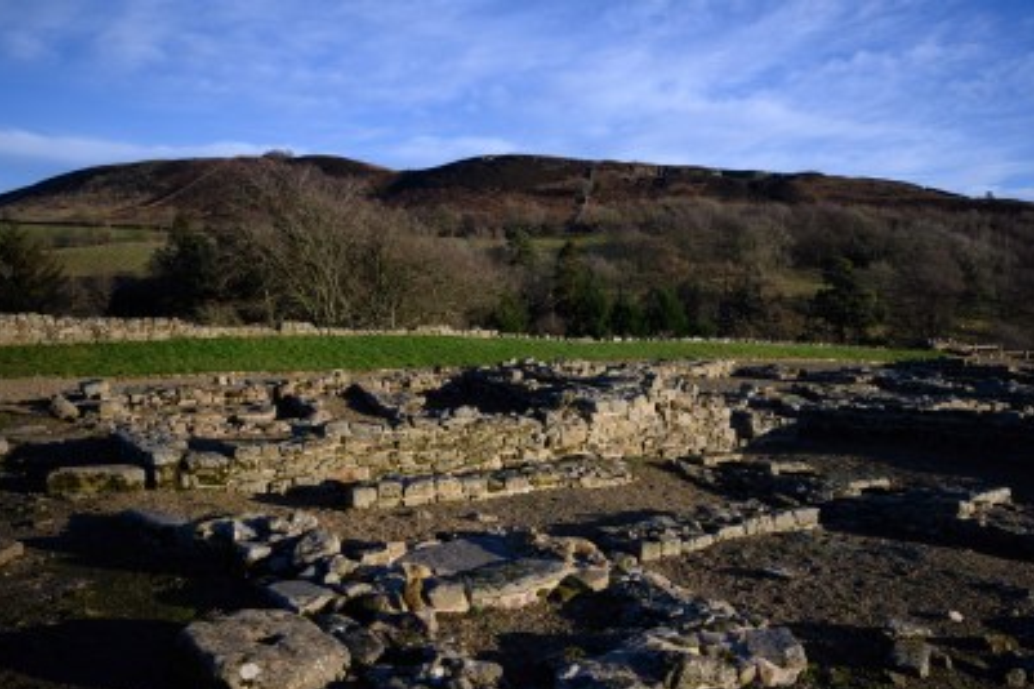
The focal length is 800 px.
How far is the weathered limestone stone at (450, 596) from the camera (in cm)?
657.0
